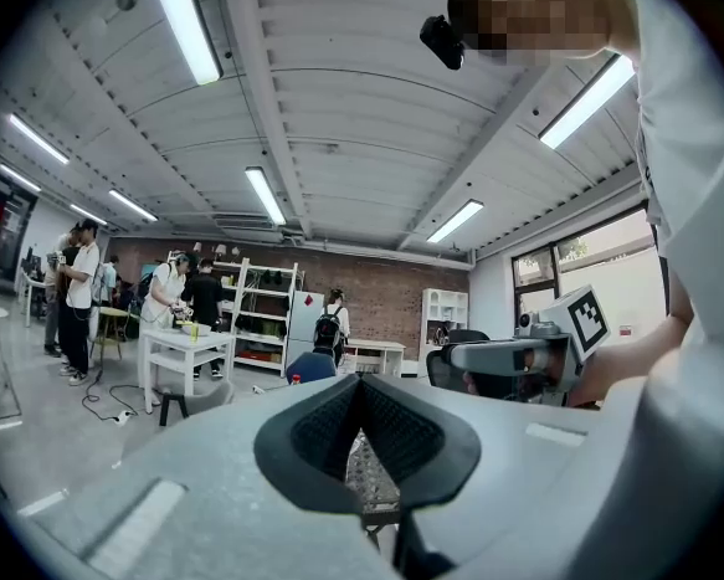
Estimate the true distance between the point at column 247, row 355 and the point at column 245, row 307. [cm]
98.8 cm
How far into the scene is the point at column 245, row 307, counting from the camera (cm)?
341.5 cm
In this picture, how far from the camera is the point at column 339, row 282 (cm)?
389.6 cm
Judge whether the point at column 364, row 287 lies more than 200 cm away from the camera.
yes
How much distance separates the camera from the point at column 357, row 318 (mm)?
3850 mm
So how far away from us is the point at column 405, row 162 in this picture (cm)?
180.7 cm
